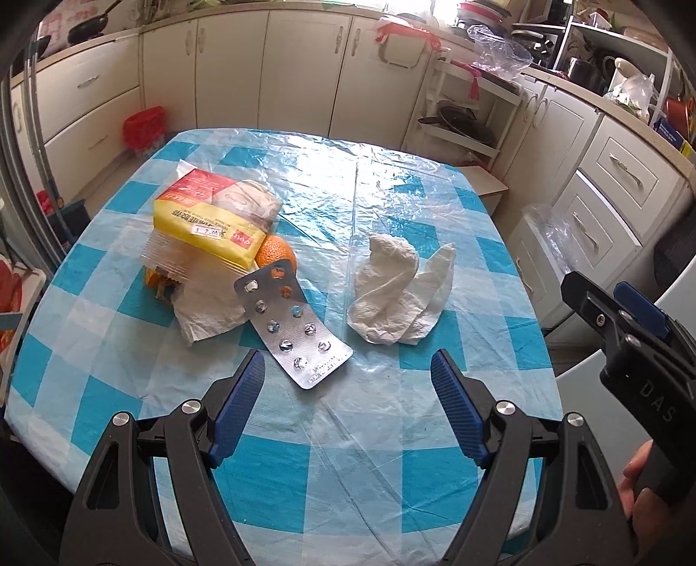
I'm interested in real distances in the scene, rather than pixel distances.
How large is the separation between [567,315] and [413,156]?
620mm

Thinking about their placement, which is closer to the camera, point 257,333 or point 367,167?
point 257,333

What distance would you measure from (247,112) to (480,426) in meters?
1.454

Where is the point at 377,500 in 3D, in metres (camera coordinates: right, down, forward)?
(0.018, 0.123, 0.115)

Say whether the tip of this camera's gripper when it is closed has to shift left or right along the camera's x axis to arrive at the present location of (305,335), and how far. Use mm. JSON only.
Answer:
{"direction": "left", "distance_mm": 27}

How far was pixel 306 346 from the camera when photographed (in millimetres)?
174

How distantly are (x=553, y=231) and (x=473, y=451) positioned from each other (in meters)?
0.772

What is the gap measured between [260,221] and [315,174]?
140 millimetres

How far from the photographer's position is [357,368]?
17.0 cm

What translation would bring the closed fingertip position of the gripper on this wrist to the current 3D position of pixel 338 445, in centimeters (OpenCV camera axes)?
(-0.4, 5.9, 0.5)

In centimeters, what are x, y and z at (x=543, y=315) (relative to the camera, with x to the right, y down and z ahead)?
(52.4, 8.4, 56.6)

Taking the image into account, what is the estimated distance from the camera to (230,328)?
16.0 centimetres

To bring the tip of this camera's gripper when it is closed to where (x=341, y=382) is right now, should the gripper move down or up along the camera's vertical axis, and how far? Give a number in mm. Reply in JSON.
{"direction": "down", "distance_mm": 28}

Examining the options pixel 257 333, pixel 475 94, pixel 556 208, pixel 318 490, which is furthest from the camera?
pixel 475 94

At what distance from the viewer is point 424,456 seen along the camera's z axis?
13.7 cm

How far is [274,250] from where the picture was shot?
0.197m

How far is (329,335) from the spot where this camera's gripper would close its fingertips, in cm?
5.2

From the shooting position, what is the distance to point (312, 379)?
0.156 metres

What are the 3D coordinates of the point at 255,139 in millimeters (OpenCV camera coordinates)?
(-138, -218, 350)

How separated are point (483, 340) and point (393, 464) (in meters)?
0.126

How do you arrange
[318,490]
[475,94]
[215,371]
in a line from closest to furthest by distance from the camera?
[318,490], [215,371], [475,94]

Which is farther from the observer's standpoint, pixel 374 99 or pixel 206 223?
pixel 374 99

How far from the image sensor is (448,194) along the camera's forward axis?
1.122 ft

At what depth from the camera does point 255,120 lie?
43.95 inches

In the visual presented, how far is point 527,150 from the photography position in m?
0.754

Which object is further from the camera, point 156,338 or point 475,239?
point 475,239

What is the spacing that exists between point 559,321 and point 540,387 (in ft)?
2.000
